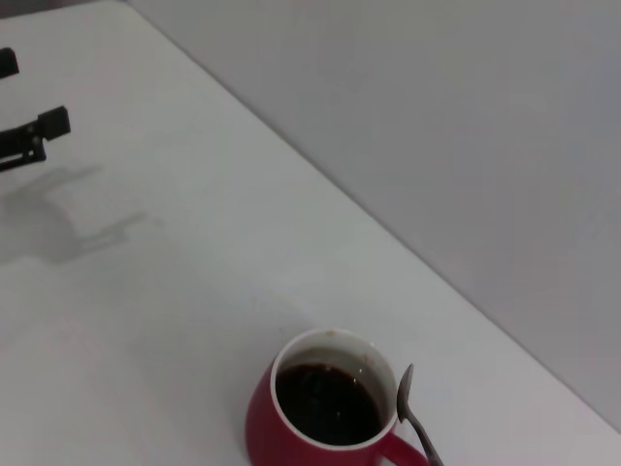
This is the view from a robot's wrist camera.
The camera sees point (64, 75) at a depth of 60.9cm.
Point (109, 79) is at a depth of 62.1cm.
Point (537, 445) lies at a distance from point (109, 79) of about 53.0cm.
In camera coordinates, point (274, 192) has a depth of 56.3cm.
